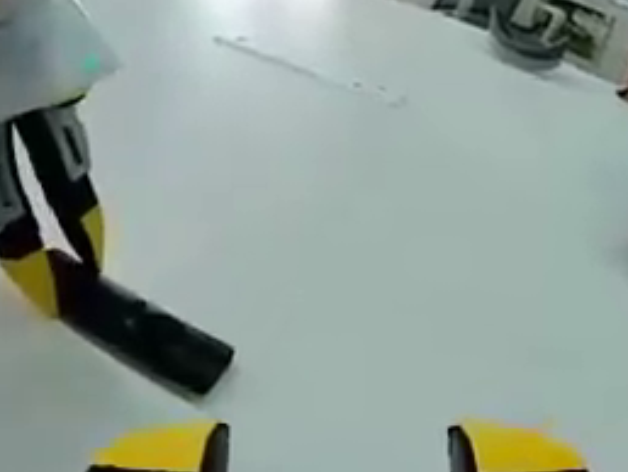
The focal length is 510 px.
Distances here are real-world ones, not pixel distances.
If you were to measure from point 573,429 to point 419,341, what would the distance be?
124 millimetres

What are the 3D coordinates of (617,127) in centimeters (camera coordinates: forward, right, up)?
(75.4, 51.5, 17.7)

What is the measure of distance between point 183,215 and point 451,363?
9.14 inches

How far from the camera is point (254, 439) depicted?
267mm

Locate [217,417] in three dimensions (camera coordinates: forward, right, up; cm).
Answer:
(27.3, -5.4, -10.2)

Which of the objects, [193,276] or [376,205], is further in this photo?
[376,205]

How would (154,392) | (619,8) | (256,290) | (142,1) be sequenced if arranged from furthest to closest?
(619,8), (142,1), (256,290), (154,392)

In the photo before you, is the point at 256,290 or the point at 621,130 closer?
the point at 256,290

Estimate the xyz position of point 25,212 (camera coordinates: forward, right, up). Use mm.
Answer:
(261, -164, 10)

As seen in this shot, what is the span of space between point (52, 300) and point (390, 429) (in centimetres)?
21.8

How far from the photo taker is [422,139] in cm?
57.3

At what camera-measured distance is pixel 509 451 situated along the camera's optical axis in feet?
0.320

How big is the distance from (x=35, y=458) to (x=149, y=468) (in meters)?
0.194

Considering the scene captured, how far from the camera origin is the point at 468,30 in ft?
3.415

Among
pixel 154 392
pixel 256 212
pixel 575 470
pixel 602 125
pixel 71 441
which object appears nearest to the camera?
pixel 575 470

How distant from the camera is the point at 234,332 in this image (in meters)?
0.323

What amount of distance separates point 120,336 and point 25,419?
79mm

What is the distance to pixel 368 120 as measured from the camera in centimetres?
58.3

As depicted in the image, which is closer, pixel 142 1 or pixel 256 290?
pixel 256 290

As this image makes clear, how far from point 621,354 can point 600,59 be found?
282.4cm

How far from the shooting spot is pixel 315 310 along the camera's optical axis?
34.9 centimetres

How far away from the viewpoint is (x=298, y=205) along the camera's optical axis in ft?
1.430

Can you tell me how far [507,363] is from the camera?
0.334m
